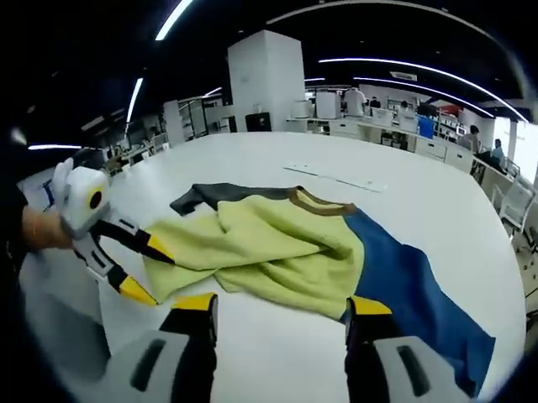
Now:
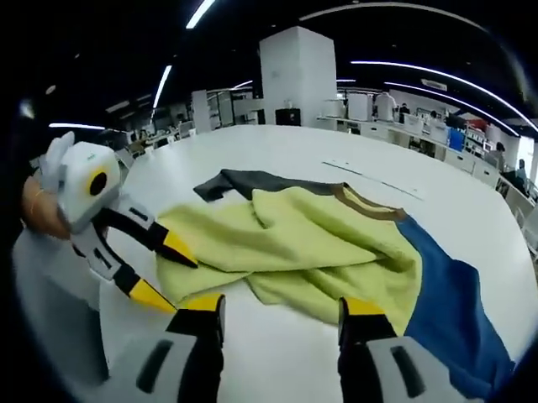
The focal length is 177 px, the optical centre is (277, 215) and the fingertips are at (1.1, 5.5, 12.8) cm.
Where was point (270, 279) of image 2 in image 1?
[232, 273]
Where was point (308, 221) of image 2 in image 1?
[263, 223]
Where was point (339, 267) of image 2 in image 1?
[285, 259]
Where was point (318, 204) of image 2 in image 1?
[273, 208]
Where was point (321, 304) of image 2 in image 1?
[273, 290]
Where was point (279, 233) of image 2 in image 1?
[238, 236]
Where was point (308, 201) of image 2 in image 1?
[264, 206]
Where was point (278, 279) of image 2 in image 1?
[238, 272]
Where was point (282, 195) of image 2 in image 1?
[242, 203]
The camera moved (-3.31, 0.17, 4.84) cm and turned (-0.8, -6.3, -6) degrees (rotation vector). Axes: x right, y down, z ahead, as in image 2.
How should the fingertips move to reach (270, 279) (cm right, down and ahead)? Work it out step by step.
Match in image 1: (232, 273)
Lens distortion: too large to triangulate
Depth ≈ 16.7 cm
Right of the camera ≈ -0.8 cm
Down from the camera ≈ 6.3 cm
From the fingertips = (right, down, depth) - fingertips = (-0.8, 6.3, 16.7) - (1.1, 5.5, 12.8) = (-1.9, 0.8, 3.9) cm
If I closed now, would that point be between the fingertips? no
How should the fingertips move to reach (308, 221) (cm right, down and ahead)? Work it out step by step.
Match in image 1: (263, 223)
Lens distortion: small
Corrected for the turn = (263, 223) rotated by (0.8, 6.3, 6) degrees = (282, 220)
Disparity in x = 282 - 308 = -26 px
Pixels from centre = 282 - 277 = 5 px
Depth = (focal length * move right - pixels from centre * move ahead) / disparity = (177 * (-3.31) - 5 * 4.84) / (-26) = (-585.87 - 24.2) / (-26) = -610.07 / (-26) = 23.5 cm
Right of the camera = (x - centre x) * depth / focal length = (308 - 277) * 23.5 / 177 = 4.1 cm
Down from the camera = (y - centre y) * depth / focal length = (221 - 215) * 23.5 / 177 = 0.8 cm
From the fingertips = (right, down, depth) - fingertips = (4.1, 0.8, 23.5) - (1.1, 5.5, 12.8) = (3.0, -4.7, 10.7) cm
If I closed now, would that point be between the fingertips? no
